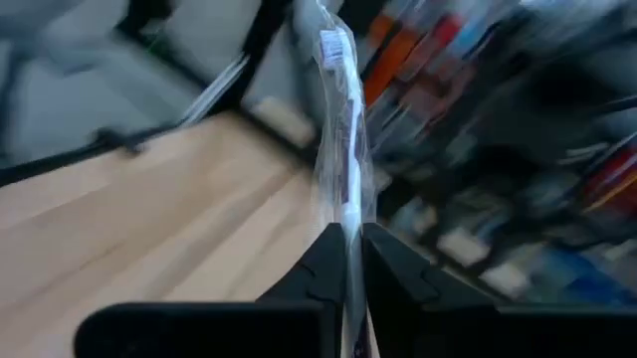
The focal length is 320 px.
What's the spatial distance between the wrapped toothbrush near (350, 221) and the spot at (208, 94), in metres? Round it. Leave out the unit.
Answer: 0.52
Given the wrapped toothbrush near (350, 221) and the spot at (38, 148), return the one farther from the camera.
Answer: spot at (38, 148)
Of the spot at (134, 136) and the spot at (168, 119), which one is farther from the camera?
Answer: spot at (168, 119)
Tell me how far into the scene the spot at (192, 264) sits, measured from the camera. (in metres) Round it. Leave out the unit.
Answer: 0.34
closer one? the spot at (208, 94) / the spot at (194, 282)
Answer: spot at (194, 282)
